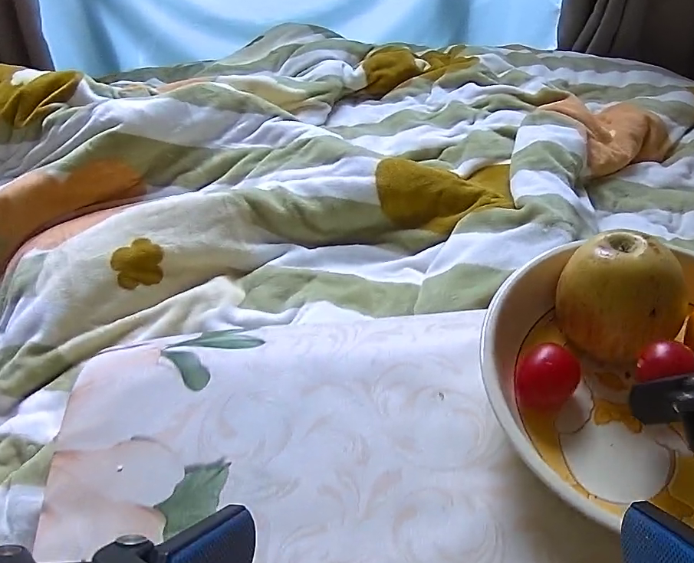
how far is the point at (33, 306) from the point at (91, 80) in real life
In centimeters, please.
43.4 cm
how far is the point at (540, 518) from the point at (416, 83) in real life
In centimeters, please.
89.3 cm
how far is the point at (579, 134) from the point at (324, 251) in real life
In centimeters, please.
39.8 cm
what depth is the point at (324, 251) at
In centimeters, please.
66.2 cm
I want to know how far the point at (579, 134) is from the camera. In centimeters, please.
74.6 cm
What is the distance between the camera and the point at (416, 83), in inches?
38.8 in
